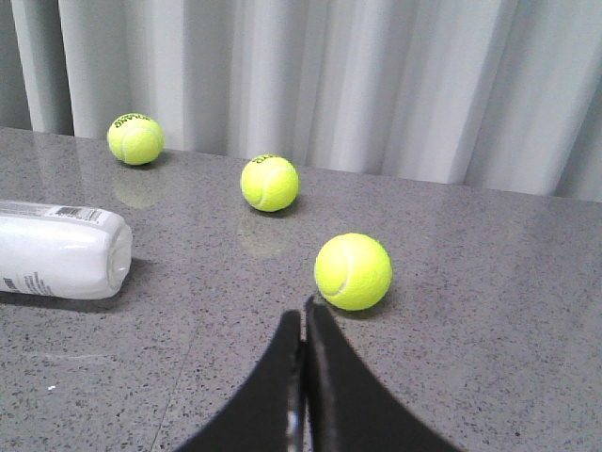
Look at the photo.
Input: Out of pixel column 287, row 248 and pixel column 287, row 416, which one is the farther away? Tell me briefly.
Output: I think pixel column 287, row 248.
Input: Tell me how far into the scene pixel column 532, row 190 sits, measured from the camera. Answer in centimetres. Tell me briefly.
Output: Looks like 69.3 cm.
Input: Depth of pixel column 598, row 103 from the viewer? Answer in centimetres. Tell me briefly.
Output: 64.3 cm from the camera.
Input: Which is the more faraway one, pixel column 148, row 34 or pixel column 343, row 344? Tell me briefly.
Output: Probably pixel column 148, row 34.
